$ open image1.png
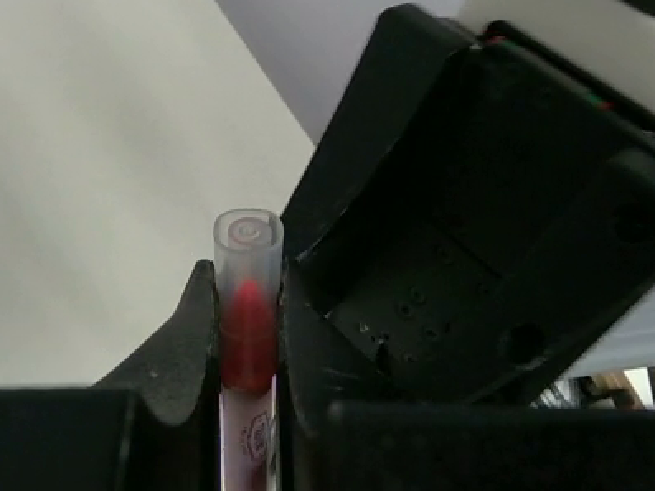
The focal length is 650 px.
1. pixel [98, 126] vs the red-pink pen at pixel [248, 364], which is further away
pixel [98, 126]
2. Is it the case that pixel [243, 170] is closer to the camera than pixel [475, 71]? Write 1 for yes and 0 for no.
0
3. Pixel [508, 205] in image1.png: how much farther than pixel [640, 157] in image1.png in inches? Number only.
0.9
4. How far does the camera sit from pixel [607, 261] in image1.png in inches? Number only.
5.3
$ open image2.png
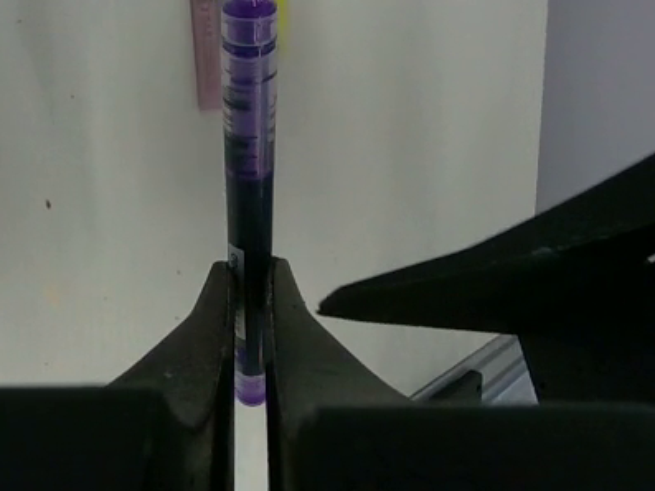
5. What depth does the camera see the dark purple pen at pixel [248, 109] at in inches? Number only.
4.4
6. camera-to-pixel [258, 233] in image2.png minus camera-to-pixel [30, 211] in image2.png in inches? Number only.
-4.8
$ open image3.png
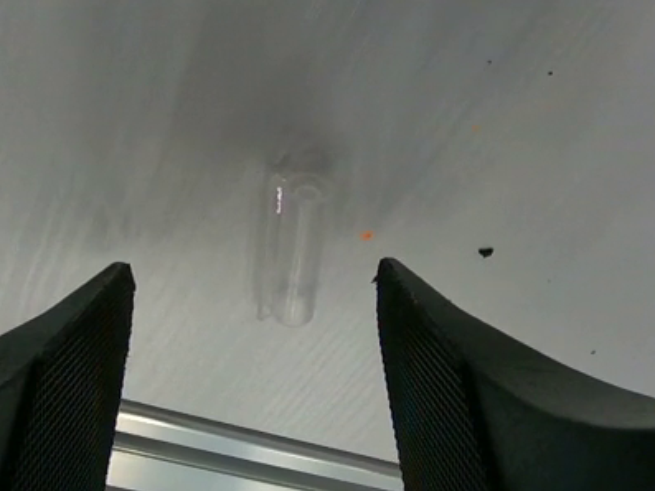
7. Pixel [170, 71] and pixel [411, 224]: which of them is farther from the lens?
pixel [411, 224]
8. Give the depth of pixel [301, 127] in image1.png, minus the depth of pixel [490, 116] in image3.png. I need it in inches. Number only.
22.3
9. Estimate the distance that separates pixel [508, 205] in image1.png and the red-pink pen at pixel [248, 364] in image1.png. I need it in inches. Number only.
2.8
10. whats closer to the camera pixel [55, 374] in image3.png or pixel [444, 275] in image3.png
pixel [55, 374] in image3.png
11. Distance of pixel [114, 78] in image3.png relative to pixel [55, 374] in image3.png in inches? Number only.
2.5
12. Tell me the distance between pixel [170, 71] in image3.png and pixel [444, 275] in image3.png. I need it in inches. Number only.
3.6
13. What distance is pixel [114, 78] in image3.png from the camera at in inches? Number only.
5.0
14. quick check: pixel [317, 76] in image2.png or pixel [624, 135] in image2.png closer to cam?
pixel [317, 76] in image2.png
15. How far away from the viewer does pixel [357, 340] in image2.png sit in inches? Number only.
18.5
